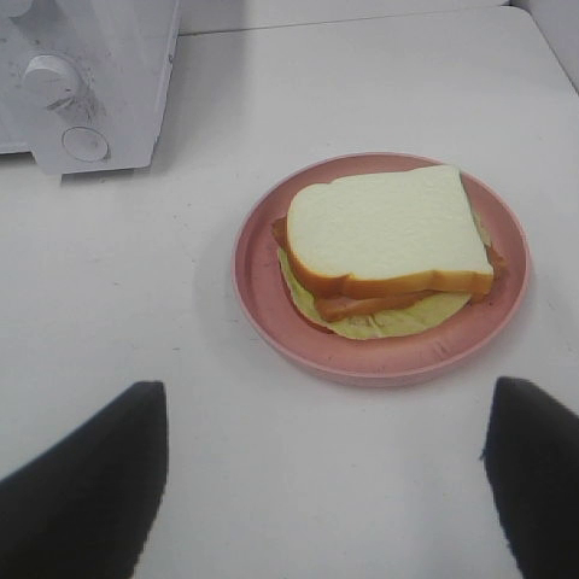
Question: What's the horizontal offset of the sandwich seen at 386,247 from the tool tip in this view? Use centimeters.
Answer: 4.5 cm right

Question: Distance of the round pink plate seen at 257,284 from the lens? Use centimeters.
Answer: 43.7 cm

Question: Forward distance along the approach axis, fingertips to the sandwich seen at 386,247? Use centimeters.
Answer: 27.5 cm

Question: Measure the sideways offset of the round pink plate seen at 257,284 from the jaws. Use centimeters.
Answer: 4.4 cm left

